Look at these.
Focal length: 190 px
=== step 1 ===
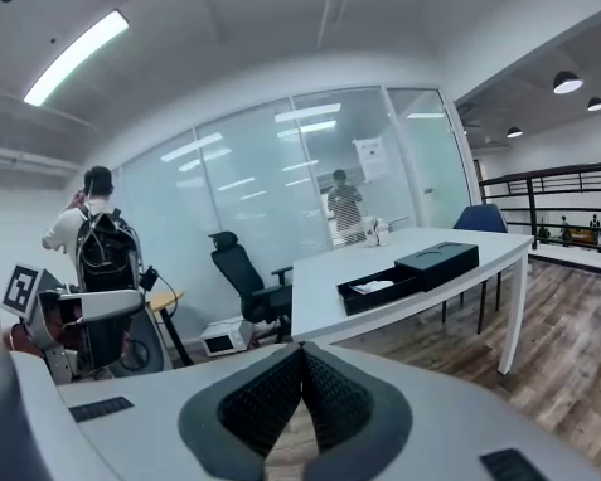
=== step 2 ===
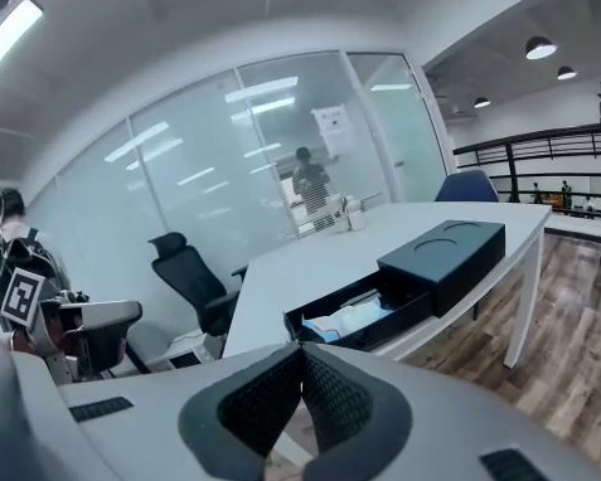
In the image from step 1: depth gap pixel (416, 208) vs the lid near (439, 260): 1.5 m
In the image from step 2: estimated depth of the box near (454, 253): 0.3 m
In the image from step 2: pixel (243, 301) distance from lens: 0.6 m
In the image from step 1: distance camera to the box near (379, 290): 0.5 m
